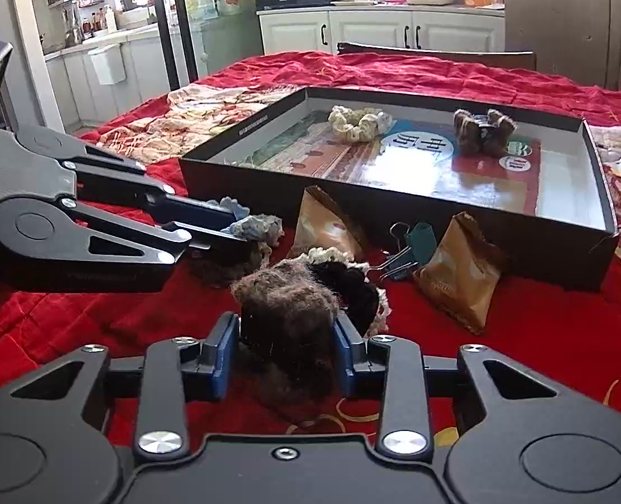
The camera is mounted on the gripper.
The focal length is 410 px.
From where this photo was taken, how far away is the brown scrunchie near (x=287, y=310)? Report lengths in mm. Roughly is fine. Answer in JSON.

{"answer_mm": 125}

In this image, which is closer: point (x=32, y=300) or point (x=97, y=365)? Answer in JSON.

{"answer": "point (x=97, y=365)"}

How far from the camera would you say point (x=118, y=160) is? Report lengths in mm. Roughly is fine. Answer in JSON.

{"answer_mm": 232}

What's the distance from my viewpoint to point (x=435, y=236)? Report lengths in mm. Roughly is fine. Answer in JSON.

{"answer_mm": 239}

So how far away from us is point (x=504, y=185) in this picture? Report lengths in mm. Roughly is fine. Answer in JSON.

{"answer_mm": 304}

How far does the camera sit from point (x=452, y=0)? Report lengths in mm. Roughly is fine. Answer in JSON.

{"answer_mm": 1644}

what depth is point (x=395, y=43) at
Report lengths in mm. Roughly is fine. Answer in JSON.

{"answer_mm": 1769}

